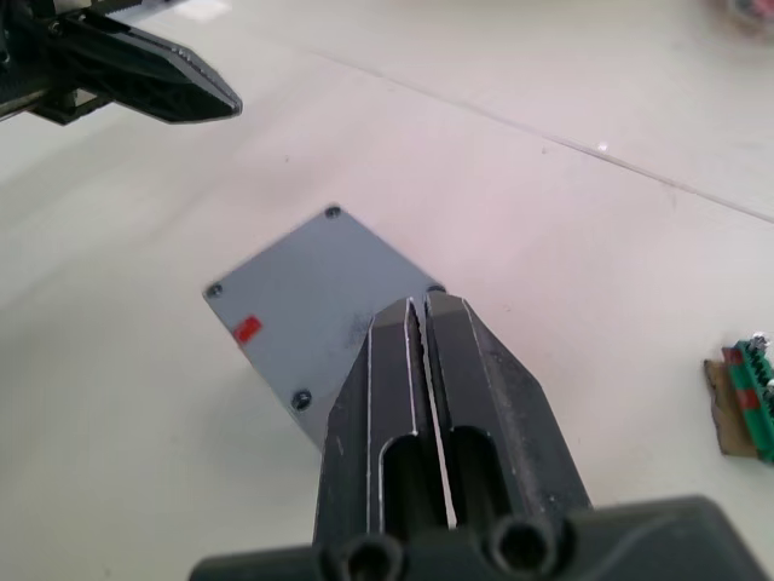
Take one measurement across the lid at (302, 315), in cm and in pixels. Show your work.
Real span ≈ 6.6 cm
Opposite edges: (259, 373), (369, 230)
Span in the image = √((369 − 259)² + (373 − 230)²) = 180 px
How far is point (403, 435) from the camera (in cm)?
6.3
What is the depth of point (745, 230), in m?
0.25
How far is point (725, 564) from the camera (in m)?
0.04
